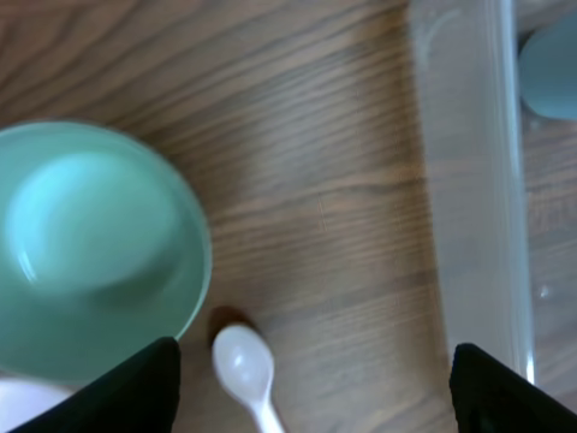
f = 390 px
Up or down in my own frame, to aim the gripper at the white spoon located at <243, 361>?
down
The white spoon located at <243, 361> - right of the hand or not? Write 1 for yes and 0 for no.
0
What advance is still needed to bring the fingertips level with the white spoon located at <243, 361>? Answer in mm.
103mm
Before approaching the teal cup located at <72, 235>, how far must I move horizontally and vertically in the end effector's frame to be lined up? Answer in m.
0.135m left, 0.030m down
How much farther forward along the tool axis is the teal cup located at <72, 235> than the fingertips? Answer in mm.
116mm
